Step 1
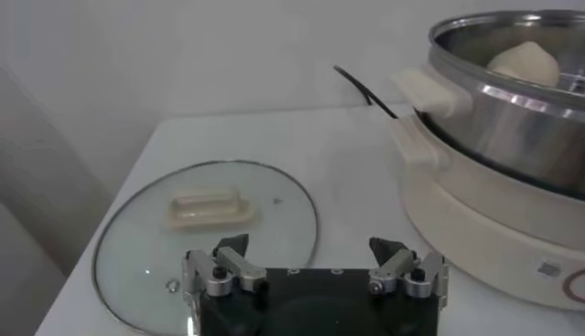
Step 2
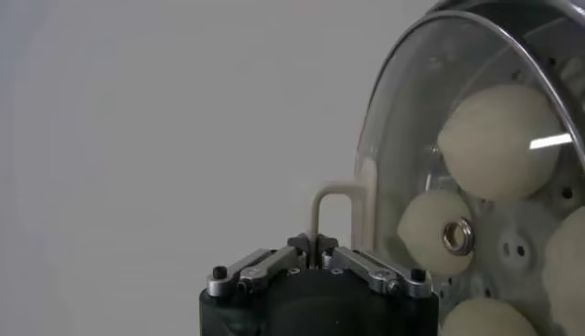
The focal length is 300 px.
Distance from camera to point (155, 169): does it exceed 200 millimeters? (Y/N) Y
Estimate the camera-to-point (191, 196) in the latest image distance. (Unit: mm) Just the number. 509
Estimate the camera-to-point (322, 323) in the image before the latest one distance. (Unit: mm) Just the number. 126
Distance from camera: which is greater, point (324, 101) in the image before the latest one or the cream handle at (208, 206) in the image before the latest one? point (324, 101) in the image before the latest one
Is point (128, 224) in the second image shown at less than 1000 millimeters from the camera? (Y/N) Y
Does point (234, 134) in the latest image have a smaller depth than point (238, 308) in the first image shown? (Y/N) N
